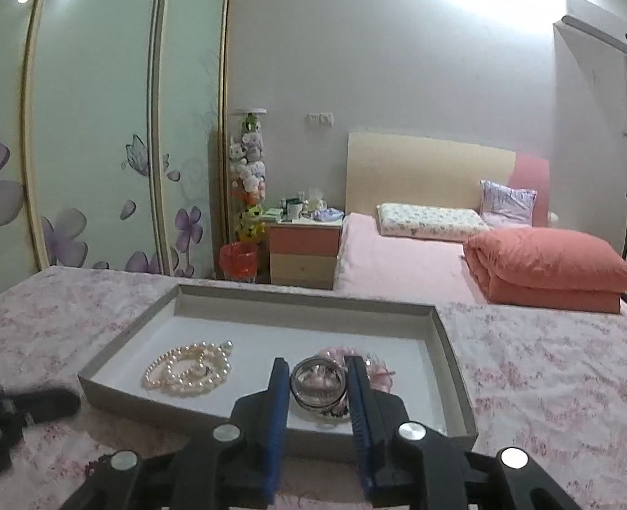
**Question:** Is point 157,404 nearer the camera than the floral bedspread at 568,395, or is it the reverse?
**Answer:** Depth-wise, of point 157,404 and the floral bedspread at 568,395, the nearer is point 157,404.

**Question:** distance from point 95,150 to the floral bedspread at 568,395 in cm?
**Answer:** Point 95,150 and the floral bedspread at 568,395 are 153.9 cm apart.

**Question:** How far is it from point 157,404 over to point 564,287 in cm?
**Answer:** The actual distance between point 157,404 and point 564,287 is close to 133.2 cm.

**Question:** point 95,150 vs point 454,189, which is further away
**Answer:** Comparing point 454,189 and point 95,150, the more distant object is point 454,189.

**Question:** am i right that point 506,146 is further from camera than point 69,492
Return a boolean.
**Answer:** true

**Question:** How far from point 214,92 is point 69,492 in cm?
**Answer:** A string stretched from point 69,492 to point 214,92 would measure 239.3 cm.

**Question:** Say the depth of point 564,287. Use cm.
**Answer:** From the viewpoint of this photo, point 564,287 is 102.2 cm away.

**Question:** Point 214,92 is how far from the camera in cm?
**Answer:** The distance between the lens and point 214,92 is 209.7 cm.

